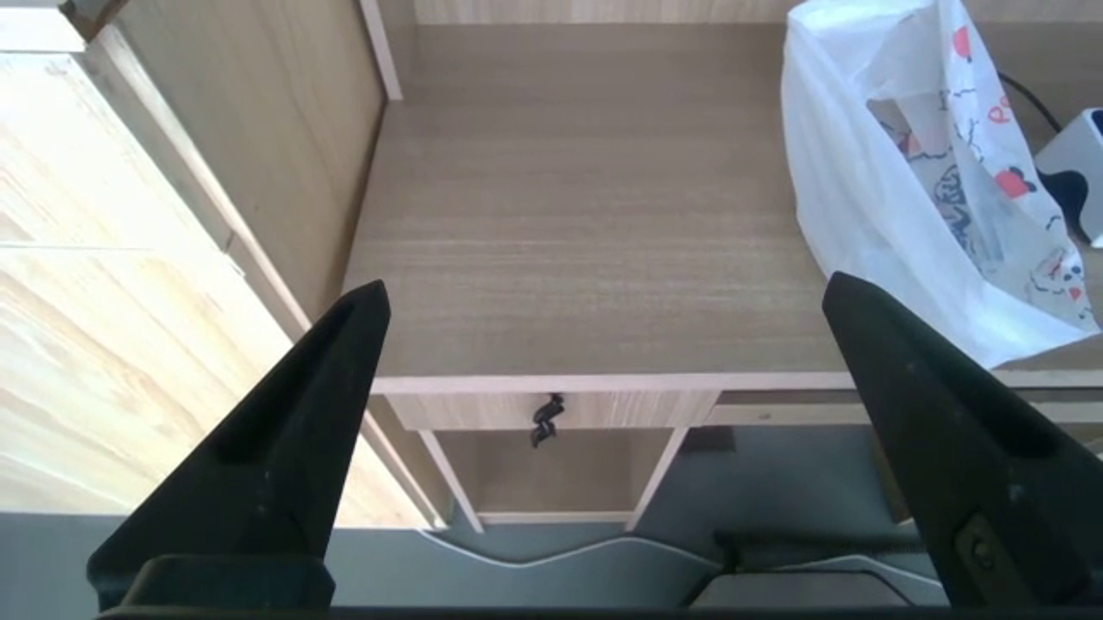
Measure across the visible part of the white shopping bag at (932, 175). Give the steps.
Real size ≈ 20.7 cm
Endpoints: (804, 230), (1023, 137)
Apparent size = √((1023 − 804)² + (230 − 137)²) = 238 px
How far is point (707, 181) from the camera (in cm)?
54.1
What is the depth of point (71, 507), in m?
0.917
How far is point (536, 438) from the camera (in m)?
0.493
